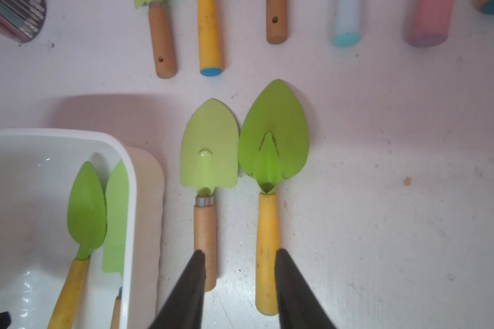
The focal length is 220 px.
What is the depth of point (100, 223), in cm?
26.8
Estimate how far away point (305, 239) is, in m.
0.21
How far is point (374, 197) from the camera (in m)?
0.20
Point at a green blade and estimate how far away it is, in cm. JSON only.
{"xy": [273, 141], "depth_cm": 20.9}
